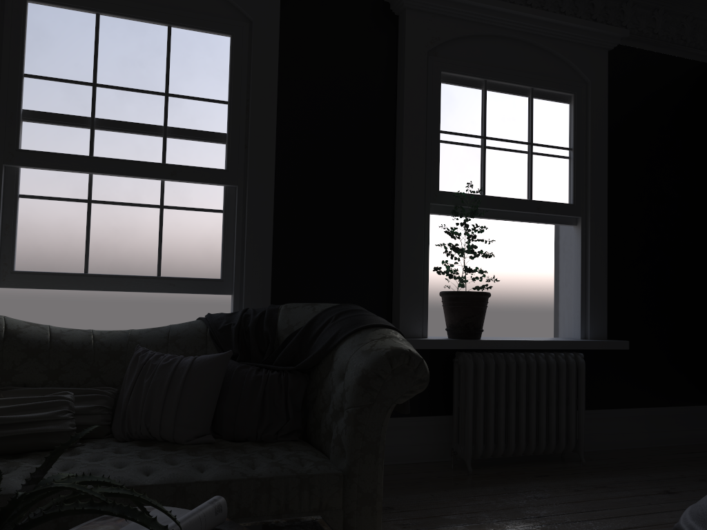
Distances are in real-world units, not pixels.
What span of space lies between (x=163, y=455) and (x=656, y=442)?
4304mm

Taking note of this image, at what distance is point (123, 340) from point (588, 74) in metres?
4.12

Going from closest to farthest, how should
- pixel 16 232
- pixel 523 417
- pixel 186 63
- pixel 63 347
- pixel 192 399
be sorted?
pixel 192 399, pixel 63 347, pixel 16 232, pixel 186 63, pixel 523 417

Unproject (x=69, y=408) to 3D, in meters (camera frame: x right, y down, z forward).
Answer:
(-1.30, 0.60, 2.81)

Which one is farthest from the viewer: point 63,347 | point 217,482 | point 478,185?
point 478,185

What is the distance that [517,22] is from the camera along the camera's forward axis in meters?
4.73

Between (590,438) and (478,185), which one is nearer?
(478,185)

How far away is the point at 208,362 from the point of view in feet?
9.91

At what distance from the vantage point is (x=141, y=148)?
386 centimetres

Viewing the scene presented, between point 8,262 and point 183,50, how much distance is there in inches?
67.5

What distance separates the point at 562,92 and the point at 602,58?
50 cm

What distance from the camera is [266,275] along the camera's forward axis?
404cm

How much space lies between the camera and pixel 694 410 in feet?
17.7

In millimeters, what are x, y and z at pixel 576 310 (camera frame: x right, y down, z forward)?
(1810, 274, 4975)

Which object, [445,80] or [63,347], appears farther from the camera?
[445,80]

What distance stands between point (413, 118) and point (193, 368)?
249cm

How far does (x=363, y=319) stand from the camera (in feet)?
10.1

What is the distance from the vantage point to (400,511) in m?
3.37

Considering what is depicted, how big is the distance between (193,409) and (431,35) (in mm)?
3204

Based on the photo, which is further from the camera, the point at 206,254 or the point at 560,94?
the point at 560,94

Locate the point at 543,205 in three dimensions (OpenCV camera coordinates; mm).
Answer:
(1498, -564, 4840)

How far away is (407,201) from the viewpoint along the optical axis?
4.41 meters

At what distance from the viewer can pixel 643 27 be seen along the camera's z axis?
5339 millimetres
